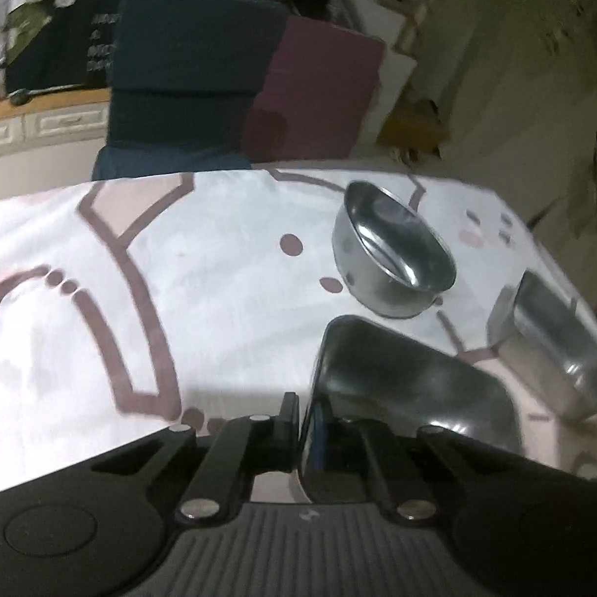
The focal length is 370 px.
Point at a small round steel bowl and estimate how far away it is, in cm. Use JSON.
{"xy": [401, 260], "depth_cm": 29.8}
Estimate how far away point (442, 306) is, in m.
0.299
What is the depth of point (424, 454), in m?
0.090
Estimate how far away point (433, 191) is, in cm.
42.4
